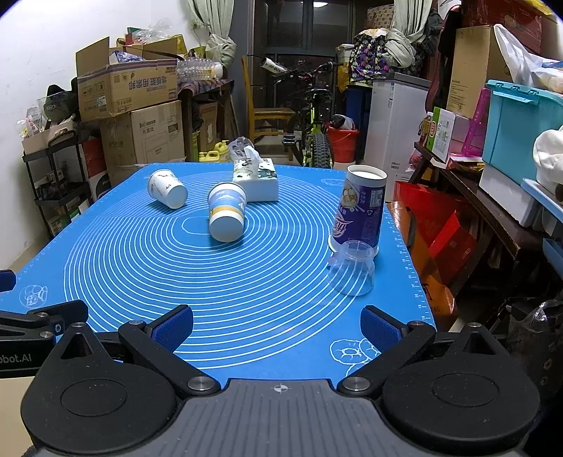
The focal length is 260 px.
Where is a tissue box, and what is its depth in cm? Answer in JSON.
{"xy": [260, 184], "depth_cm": 49.0}
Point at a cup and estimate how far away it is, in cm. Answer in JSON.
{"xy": [165, 187], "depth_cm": 45.9}
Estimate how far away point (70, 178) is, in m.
1.006
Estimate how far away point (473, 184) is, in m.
0.681
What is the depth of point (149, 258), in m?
0.360
